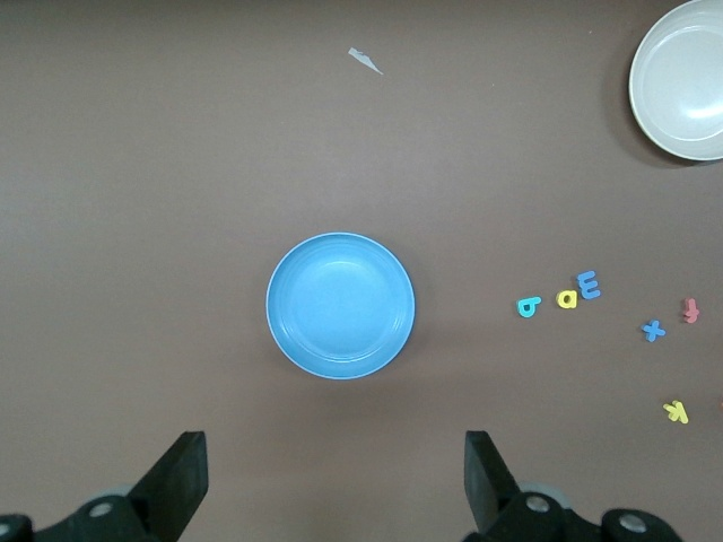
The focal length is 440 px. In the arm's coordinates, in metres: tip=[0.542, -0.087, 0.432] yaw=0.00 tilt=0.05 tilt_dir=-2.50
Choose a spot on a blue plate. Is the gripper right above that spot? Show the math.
Blue plate: pixel (340, 305)
Going straight down, the gripper lands at: (370, 284)
Error right in the image ≈ -0.040 m
Error up in the image ≈ -0.028 m
Image right, in the arm's axes = (cos(yaw), sin(yaw)) = (cos(0.00), sin(0.00)) = (1.000, 0.000)
Image up, in the arm's axes = (-sin(yaw), cos(yaw)) = (0.000, 1.000)
Move = error right × image right + error up × image up = -0.040 × (1.000, 0.000) + (-0.028) × (0.000, 1.000) = (-0.040, -0.028) m
New position = tip + move = (0.542, -0.087) + (-0.040, -0.028) = (0.502, -0.115) m
Length of the move = √((-0.040)² + (-0.028)²) = 0.049 m
Lined up (within 0.02 m)? 0.049 ≥ 0.02, so no
